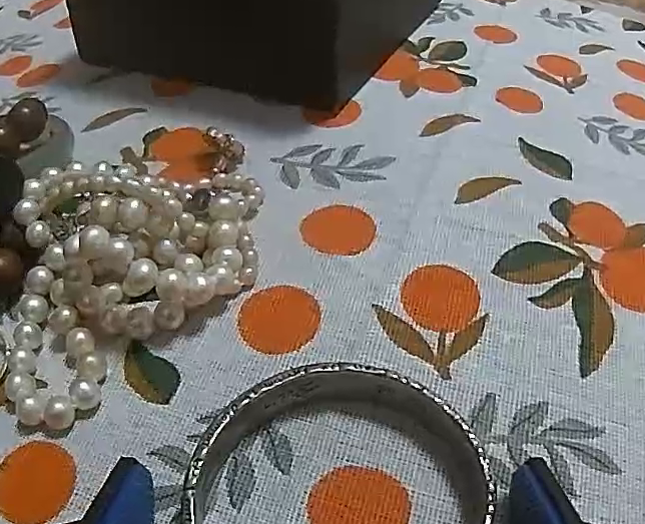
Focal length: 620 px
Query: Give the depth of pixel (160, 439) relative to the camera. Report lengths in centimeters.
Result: 12.9 centimeters.
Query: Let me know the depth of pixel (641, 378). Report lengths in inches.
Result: 5.4 inches.
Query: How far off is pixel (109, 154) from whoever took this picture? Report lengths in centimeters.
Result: 20.5 centimeters.
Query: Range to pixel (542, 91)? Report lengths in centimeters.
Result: 23.3 centimeters.
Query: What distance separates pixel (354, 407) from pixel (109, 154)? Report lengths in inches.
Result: 5.1 inches.
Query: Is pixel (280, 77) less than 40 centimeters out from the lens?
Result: Yes.
